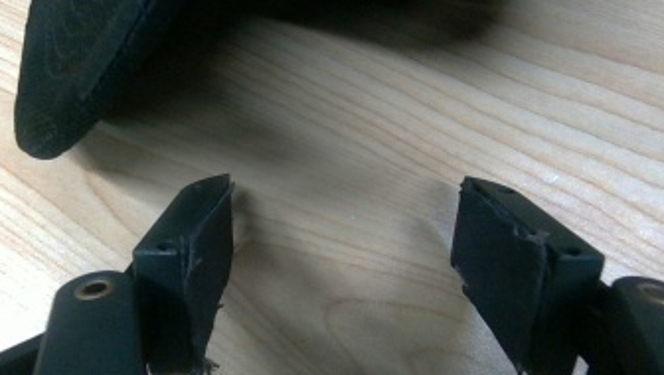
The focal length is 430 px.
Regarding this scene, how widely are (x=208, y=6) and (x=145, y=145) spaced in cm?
5.8

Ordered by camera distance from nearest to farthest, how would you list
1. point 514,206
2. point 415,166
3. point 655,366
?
point 655,366
point 514,206
point 415,166

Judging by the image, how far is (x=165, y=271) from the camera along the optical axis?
64 mm

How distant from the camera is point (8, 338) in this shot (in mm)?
98

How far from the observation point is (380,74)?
141 millimetres

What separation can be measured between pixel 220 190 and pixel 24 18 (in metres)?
0.115

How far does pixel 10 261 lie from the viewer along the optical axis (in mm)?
106

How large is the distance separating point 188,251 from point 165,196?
5.7 centimetres

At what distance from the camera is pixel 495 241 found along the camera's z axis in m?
0.082

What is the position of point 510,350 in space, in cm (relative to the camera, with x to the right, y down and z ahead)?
(3.1, 2.8, 7.7)

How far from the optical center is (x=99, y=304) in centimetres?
5.8

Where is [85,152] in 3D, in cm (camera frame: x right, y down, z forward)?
(-7.2, -1.0, 12.1)

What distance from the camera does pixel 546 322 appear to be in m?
0.070

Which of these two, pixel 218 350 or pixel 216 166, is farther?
pixel 216 166

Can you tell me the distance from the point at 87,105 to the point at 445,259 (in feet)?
0.309

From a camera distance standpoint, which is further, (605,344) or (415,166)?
(415,166)

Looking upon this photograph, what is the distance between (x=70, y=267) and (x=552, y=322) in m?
0.109

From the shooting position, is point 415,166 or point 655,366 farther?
point 415,166

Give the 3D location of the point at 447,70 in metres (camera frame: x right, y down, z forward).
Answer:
(0.038, -0.039, 0.144)

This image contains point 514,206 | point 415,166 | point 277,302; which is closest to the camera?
point 514,206

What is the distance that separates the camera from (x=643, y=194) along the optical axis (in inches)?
5.10

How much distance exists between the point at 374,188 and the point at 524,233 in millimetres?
54

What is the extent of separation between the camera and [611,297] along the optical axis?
0.066 m
